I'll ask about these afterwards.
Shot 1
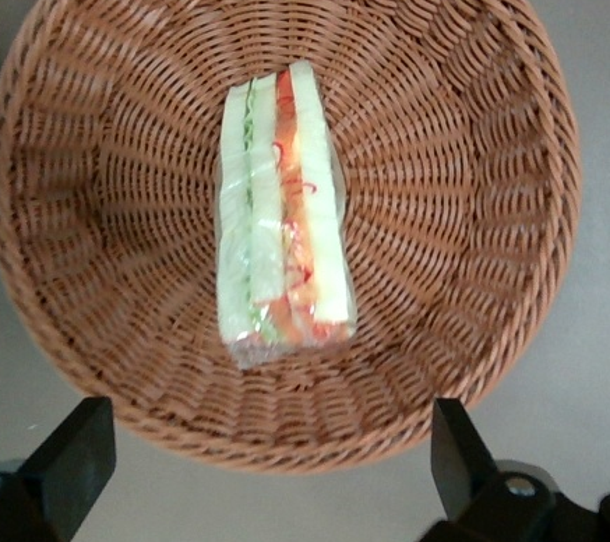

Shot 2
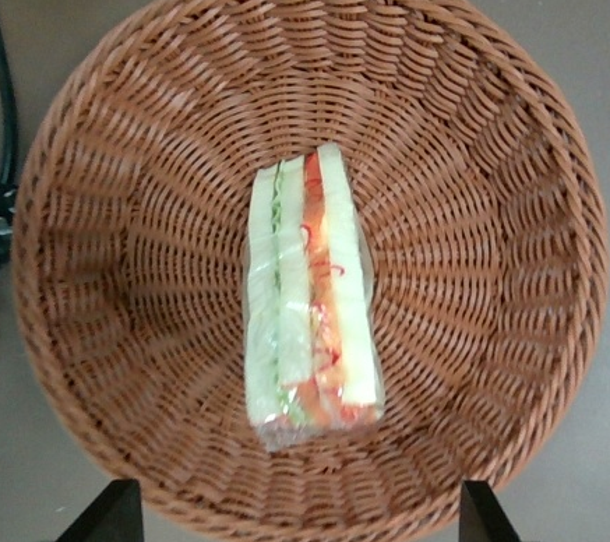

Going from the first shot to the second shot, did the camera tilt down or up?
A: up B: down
A
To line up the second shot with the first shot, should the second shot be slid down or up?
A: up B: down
A
